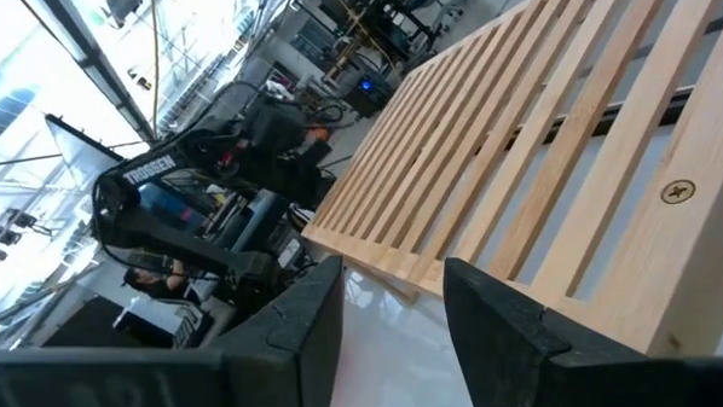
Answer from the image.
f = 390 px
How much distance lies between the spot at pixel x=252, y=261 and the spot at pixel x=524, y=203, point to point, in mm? Looks like 620 millimeters.
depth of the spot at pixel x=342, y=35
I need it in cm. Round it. Roughly 487 centimeters.
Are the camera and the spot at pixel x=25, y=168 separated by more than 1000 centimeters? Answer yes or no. no
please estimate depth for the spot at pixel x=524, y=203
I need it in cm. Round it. Around 18 centimeters.
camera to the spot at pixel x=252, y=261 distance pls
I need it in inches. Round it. 28 inches from the camera.
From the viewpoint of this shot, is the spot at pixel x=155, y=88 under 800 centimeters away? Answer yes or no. yes
